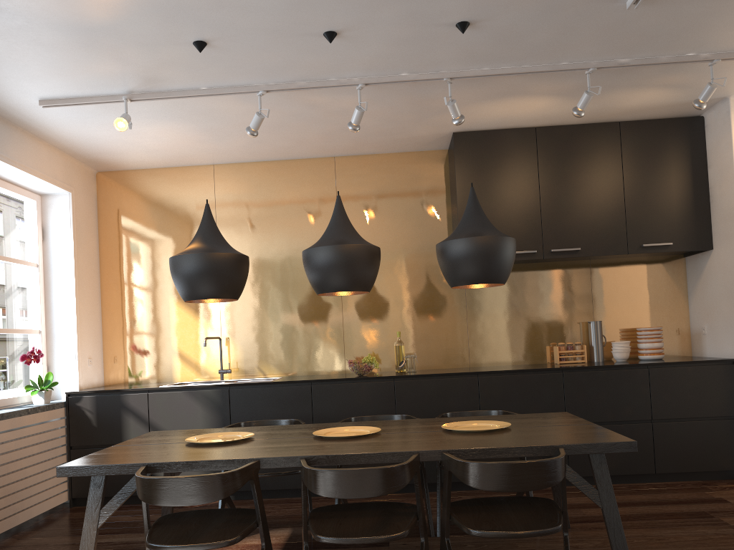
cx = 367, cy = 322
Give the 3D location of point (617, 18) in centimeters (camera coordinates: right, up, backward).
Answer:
(132, 160, -334)

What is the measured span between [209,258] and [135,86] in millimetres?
1486

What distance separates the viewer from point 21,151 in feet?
14.8

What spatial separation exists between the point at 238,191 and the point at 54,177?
1.45 m

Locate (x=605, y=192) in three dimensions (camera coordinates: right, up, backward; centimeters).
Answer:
(187, 102, -497)

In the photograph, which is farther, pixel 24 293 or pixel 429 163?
pixel 24 293

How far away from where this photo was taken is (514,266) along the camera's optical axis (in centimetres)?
546

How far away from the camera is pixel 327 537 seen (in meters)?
2.50

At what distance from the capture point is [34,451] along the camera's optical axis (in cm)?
445

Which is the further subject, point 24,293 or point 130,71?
point 24,293

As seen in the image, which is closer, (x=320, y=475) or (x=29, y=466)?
(x=320, y=475)

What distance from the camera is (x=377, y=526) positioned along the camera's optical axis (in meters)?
2.61

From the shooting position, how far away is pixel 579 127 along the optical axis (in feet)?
16.4

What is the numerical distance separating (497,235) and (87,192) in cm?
392

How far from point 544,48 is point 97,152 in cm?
350

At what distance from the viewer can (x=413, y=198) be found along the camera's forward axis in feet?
18.1

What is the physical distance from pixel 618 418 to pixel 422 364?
162cm

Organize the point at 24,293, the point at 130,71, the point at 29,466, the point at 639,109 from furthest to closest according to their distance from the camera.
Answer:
the point at 24,293 → the point at 639,109 → the point at 29,466 → the point at 130,71

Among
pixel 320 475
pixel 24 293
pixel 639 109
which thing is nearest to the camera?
pixel 320 475

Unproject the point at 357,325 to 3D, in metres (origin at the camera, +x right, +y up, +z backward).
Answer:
(-0.08, -0.02, -5.50)

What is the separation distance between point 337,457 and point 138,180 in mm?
3927

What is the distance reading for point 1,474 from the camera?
4073mm

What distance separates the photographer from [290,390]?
189 inches
